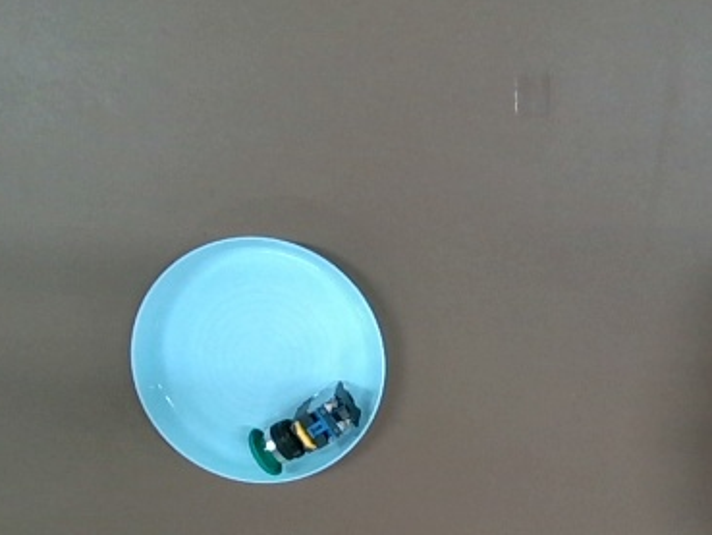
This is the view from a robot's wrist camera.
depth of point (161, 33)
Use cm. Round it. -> 55
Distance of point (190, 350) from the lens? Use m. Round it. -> 0.58
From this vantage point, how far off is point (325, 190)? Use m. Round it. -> 0.55
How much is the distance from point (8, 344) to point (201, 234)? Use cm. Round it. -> 18
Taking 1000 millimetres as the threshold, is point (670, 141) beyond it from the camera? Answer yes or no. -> No.
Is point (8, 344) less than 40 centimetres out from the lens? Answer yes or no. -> No.
